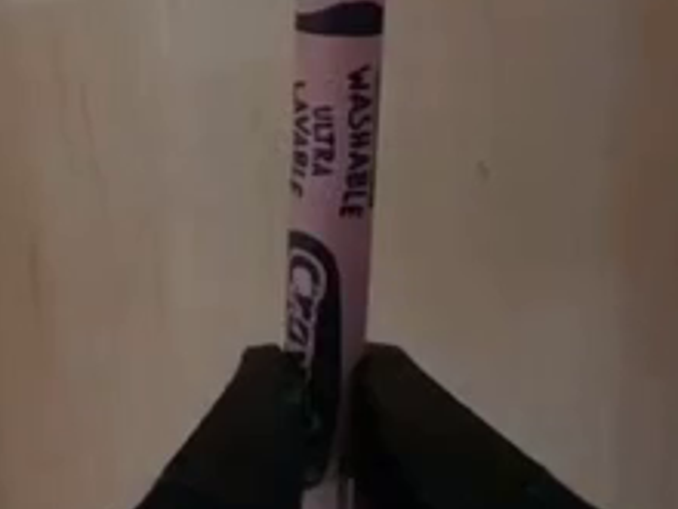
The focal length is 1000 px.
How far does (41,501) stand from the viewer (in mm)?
195

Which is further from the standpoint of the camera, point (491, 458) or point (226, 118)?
point (226, 118)

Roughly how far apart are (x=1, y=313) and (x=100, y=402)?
0.03 meters

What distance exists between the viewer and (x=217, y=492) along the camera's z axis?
0.07 meters

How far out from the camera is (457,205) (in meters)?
0.17

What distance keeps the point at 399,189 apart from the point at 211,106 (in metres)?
0.04

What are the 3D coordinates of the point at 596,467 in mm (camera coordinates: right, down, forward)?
(44, 37, 181)

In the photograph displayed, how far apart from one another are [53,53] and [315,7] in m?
0.10

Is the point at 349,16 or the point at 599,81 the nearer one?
the point at 349,16

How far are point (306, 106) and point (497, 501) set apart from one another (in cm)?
4.1

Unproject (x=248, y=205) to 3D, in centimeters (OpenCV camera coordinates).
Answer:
(-1.7, -0.9, 17.8)

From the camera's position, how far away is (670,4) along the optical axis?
16.3 cm

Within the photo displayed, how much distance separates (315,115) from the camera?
95mm

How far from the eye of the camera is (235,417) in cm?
8.6

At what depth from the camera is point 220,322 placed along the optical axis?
183 millimetres

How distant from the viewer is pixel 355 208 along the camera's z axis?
9.8cm

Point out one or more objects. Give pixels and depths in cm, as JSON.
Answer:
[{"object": "pink crayon", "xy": [325, 100], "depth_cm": 9.4}]

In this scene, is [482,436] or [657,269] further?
[657,269]
